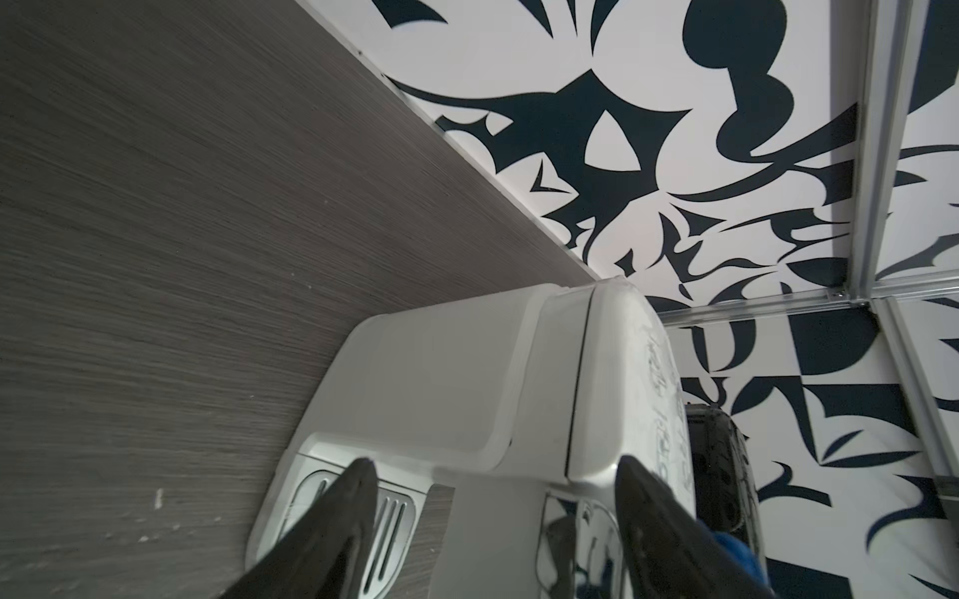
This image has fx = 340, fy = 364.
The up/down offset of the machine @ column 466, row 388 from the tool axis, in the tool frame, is 2.8 cm down.
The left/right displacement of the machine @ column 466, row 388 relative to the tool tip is 1.1 cm to the left.
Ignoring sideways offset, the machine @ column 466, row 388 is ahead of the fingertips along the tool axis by 6.5 cm.
